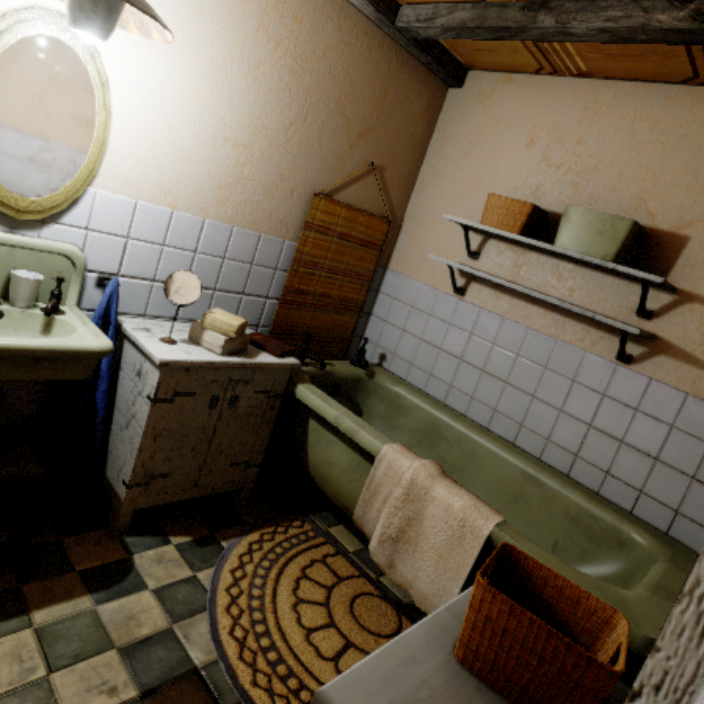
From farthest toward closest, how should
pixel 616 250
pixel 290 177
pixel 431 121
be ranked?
pixel 431 121 > pixel 290 177 > pixel 616 250

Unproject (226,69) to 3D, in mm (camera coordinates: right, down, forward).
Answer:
(-589, -1344, 2332)

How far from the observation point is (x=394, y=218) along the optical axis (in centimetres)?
354

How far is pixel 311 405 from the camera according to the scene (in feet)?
8.78

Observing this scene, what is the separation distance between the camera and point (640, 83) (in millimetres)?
2550

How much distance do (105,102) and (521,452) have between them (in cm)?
269

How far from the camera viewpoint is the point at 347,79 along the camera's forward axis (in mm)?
2791

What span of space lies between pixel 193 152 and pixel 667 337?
2520 millimetres

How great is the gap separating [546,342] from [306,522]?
1739mm

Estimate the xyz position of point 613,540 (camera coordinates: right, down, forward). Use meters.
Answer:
(1.30, 0.92, 2.48)

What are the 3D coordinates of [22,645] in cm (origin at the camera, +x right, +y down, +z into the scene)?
(-111, 98, 184)

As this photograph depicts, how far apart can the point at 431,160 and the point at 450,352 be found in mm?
1365

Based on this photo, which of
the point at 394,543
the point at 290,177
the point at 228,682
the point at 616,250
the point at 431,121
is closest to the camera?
the point at 228,682

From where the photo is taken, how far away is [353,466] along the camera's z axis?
2652 millimetres

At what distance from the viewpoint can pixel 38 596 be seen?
79.7 inches

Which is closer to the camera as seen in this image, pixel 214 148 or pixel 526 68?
pixel 214 148

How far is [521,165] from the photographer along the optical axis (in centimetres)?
300

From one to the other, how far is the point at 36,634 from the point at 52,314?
1.17 m

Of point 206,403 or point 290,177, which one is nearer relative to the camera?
point 206,403

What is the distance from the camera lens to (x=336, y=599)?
249 cm

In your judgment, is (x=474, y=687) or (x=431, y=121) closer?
(x=474, y=687)

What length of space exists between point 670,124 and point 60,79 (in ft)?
9.27

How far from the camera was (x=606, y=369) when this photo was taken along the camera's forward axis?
8.69 feet
